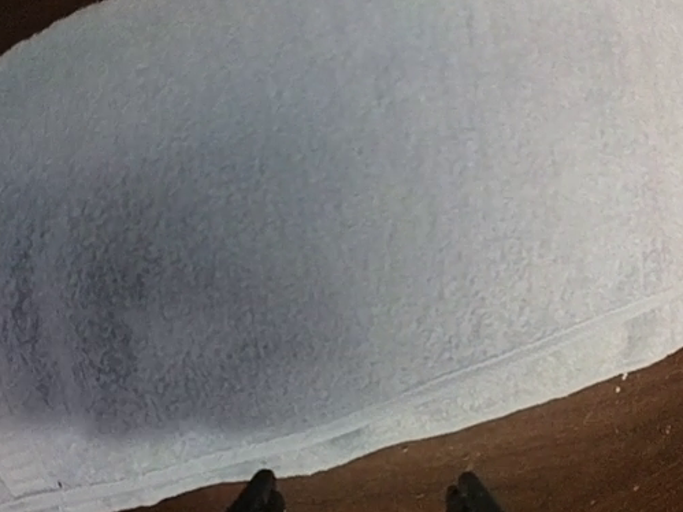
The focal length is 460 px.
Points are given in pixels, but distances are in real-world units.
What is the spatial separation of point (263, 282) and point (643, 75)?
17.0 centimetres

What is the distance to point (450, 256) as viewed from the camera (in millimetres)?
148

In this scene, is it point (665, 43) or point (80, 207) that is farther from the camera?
point (665, 43)

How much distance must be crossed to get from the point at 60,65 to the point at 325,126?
0.302 feet

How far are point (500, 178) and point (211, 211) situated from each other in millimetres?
94

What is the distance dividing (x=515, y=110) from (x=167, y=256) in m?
0.12

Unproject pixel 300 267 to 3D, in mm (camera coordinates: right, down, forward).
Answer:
(-13, 4, 142)

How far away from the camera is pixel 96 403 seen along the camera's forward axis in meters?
0.14

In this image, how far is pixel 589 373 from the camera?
0.16m

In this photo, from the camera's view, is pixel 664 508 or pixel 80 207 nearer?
pixel 80 207

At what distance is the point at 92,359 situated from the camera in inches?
5.35

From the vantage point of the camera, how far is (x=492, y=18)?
0.466 ft

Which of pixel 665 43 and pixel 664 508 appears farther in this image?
pixel 664 508

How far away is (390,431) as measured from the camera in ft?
0.50

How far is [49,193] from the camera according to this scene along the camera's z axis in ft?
0.42

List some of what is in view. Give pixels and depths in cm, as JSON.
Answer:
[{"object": "towel", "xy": [349, 186], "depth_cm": 14.2}]

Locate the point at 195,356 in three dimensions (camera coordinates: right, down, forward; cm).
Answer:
(-4.7, 3.2, 14.0)

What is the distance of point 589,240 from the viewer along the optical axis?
0.15 metres
